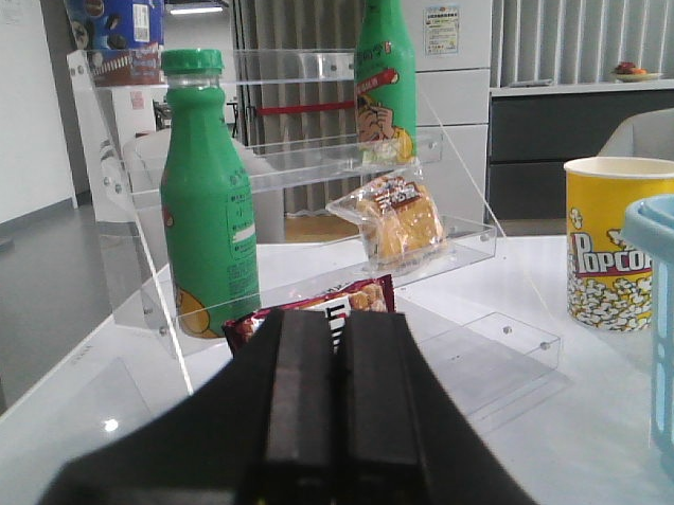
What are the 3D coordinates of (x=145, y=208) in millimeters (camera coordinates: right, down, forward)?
(-147, -34, 401)

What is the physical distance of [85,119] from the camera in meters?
0.474

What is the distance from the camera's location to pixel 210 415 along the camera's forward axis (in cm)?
7.6

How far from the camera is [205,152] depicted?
36.2cm

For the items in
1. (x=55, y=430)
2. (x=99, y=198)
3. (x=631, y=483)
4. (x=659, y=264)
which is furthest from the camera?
(x=99, y=198)

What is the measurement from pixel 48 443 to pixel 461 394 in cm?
36.3

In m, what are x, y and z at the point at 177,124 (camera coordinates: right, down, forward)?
(-0.111, -0.089, 0.359)

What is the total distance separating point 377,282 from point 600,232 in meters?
0.281

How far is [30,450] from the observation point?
44.4 cm

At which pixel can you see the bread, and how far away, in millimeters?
(397, 220), 493 millimeters

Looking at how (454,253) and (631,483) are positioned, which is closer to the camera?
(631,483)

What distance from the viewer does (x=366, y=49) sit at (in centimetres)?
52.5

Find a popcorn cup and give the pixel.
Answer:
(618, 242)

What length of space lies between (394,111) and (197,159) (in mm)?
247

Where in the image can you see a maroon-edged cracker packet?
(317,308)

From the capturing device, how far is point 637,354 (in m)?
0.538

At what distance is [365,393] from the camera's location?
0.085 meters

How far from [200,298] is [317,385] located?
31.0cm

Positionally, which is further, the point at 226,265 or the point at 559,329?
the point at 559,329

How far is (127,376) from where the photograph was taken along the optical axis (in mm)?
549
